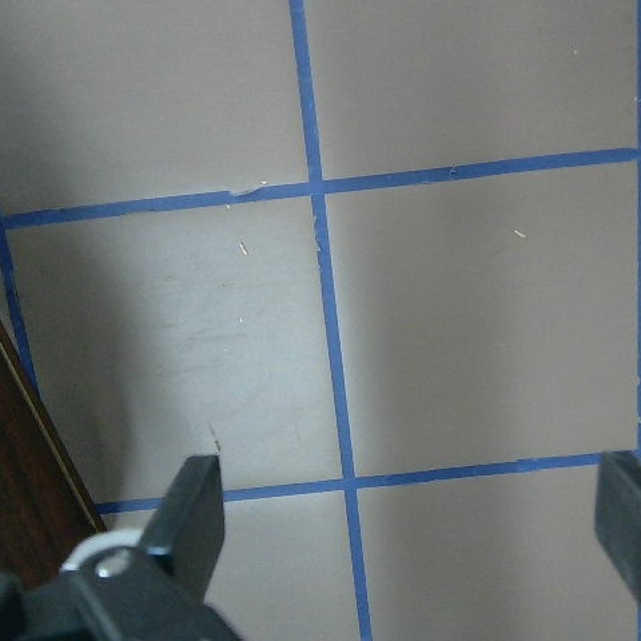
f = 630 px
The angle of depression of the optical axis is 76°.
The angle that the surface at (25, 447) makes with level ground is 89°.
